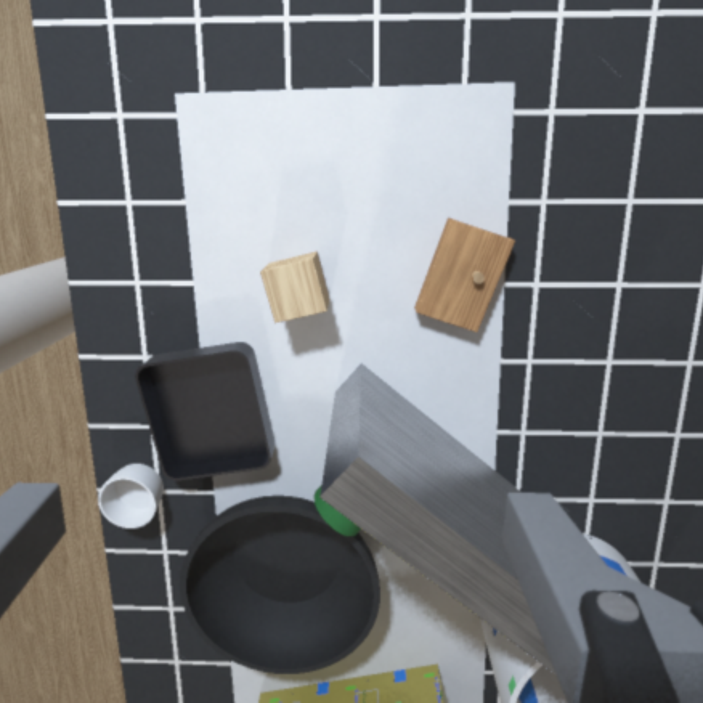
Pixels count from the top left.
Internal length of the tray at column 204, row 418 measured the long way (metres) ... 0.089
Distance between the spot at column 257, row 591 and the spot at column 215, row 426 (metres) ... 0.151
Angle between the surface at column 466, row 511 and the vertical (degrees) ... 0
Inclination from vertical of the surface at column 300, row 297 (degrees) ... 90
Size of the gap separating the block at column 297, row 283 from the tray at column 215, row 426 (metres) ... 0.036
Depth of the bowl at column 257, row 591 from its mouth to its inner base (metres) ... 0.038
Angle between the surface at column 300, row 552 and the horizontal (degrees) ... 0
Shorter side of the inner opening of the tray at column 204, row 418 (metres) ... 0.079
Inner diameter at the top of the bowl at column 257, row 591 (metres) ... 0.140
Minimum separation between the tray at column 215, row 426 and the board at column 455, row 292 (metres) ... 0.120
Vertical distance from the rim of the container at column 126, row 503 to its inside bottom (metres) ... 0.020
